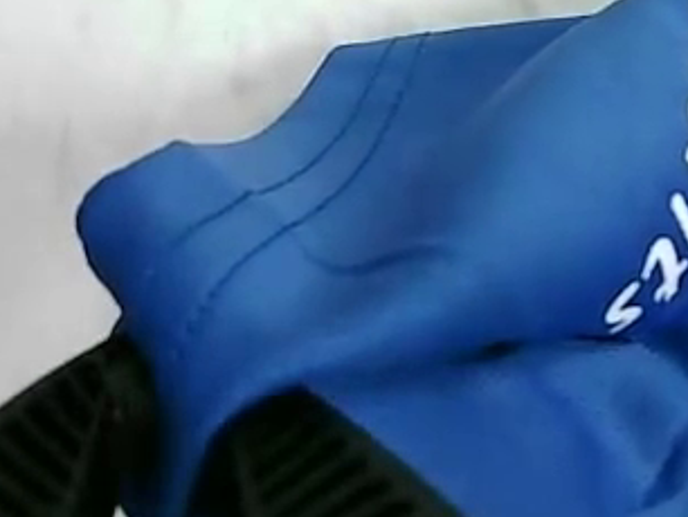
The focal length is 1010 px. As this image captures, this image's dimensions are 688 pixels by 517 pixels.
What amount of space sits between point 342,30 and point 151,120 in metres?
0.049

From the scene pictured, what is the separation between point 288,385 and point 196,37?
5.33 inches

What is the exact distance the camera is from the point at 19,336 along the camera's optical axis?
228 mm

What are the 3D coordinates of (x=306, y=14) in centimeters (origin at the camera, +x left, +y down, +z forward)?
(0.9, -5.7, 23.5)

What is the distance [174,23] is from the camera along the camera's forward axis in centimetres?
23.7

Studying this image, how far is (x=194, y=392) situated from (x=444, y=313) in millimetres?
37

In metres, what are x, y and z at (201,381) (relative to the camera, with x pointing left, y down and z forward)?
(0.017, 0.014, 0.119)

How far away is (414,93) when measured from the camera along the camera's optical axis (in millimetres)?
191

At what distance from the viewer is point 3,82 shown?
23.9 centimetres

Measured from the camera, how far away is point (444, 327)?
5.40 inches

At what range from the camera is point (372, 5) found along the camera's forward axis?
0.234 m

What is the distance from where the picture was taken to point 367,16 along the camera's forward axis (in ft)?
0.765

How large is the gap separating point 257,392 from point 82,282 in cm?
12.1

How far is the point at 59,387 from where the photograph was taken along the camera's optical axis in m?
0.117

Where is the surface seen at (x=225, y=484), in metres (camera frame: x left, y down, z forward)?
(0.014, 0.026, 0.118)

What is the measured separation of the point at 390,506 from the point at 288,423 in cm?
1.9

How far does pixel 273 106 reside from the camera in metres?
0.232
